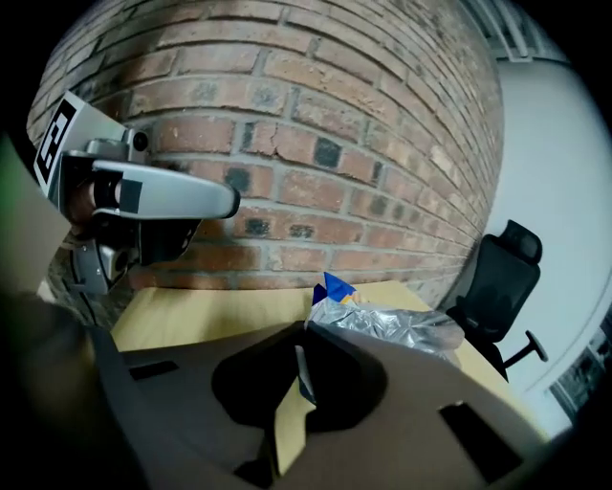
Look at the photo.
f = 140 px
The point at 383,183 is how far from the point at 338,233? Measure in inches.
Approximately 5.1 inches
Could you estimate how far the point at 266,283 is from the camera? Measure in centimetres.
Approximately 26.0 centimetres
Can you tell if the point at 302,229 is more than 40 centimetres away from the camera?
No
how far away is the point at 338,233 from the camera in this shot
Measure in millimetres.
Approximately 258 millimetres
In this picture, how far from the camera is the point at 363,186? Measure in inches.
Approximately 9.0 inches
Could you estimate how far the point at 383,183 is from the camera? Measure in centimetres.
Approximately 23.6 centimetres
